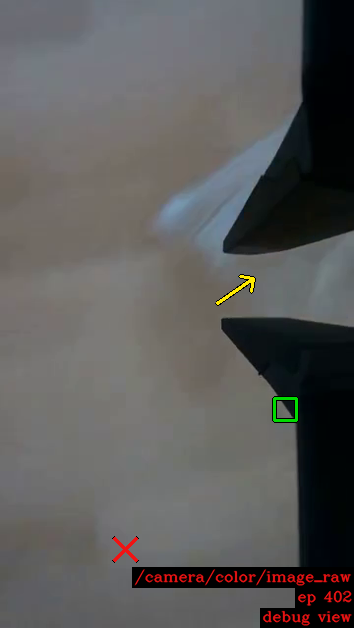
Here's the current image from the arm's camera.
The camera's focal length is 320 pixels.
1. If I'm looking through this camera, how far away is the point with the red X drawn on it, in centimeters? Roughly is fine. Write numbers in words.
Eighteen centimetres.
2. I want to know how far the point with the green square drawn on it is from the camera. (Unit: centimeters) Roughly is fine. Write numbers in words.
Eighteen centimetres.
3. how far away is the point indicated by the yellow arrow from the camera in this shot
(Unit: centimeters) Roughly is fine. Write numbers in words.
Eighteen centimetres.
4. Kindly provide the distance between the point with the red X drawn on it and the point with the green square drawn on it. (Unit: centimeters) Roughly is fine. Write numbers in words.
Twelve centimetres.
